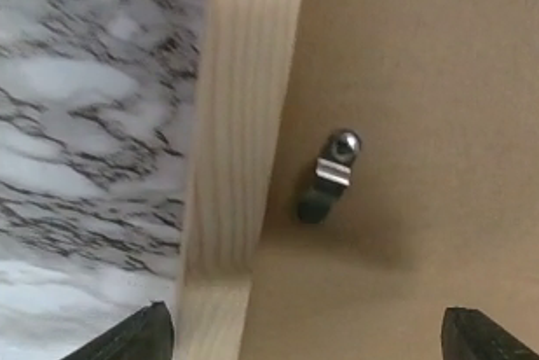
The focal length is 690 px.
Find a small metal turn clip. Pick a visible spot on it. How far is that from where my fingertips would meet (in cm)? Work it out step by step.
Where the fingertips would meet: pixel (311, 325), depth ≈ 14.9 cm
Small metal turn clip: pixel (330, 177), depth ≈ 14.5 cm
Ahead = object depth − fingertip depth = 14.5 − 14.9 = -0.4 cm
Right of the fingertips ≈ 0.4 cm
Down from the fingertips ≈ -3.2 cm
Straight-line distance = √(ahead² + right² + down²) = √((-0.4)² + 0.4² + (-3.2)²) = 3.2 cm
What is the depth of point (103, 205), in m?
0.150
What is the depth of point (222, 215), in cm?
13.5
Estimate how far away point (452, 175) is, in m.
0.153
